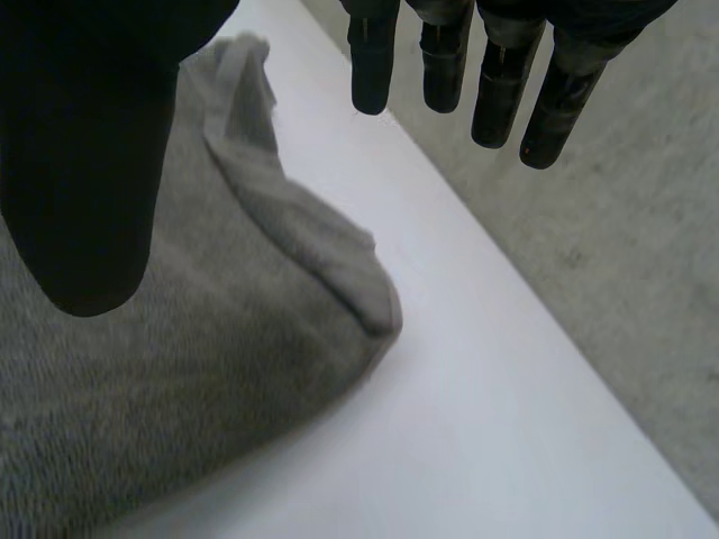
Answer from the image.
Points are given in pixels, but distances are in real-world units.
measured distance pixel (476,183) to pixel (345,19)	398 mm.
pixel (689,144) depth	506 mm.
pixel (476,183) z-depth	672 mm.
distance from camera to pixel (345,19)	795 mm.
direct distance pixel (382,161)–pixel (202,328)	396 mm.
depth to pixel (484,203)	667 mm.
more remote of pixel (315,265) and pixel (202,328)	Pixel (315,265).
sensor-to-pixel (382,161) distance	590 mm.
